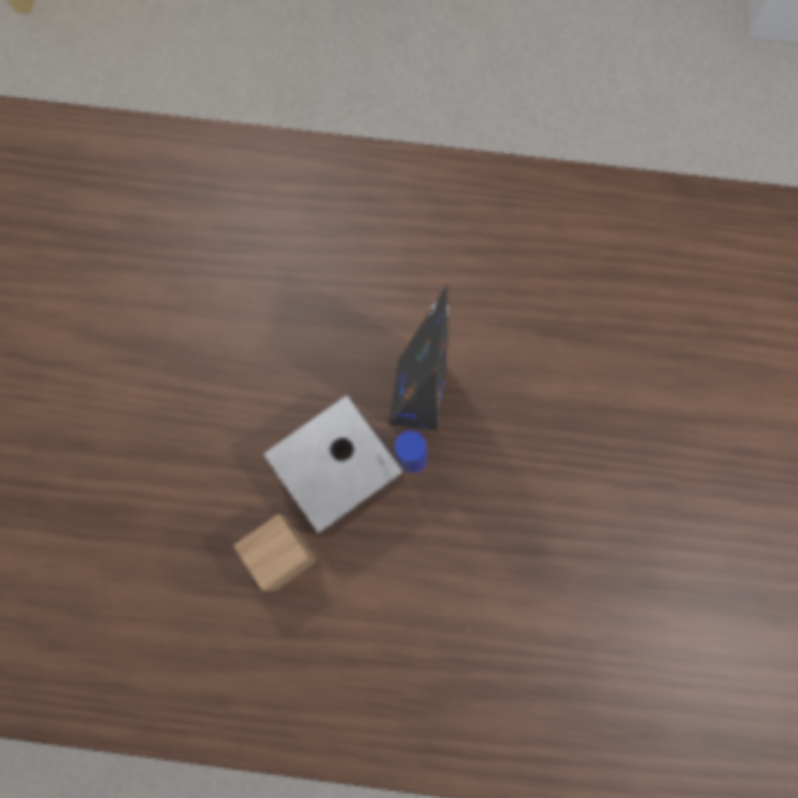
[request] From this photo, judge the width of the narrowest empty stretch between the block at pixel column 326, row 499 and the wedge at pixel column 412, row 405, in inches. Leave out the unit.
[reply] 0.7
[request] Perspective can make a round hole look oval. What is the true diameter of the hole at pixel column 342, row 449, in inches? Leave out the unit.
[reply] 0.8
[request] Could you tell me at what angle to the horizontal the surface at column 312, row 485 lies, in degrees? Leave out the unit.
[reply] 0
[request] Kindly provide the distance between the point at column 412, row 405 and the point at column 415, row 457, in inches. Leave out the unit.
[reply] 1.7
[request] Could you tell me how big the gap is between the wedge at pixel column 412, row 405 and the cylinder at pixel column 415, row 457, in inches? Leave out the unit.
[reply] 0.6
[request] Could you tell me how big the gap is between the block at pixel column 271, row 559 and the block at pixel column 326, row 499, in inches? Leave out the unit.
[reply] 0.7
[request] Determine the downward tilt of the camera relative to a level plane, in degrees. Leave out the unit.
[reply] 74
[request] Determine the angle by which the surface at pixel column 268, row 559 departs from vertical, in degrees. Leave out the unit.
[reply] 90
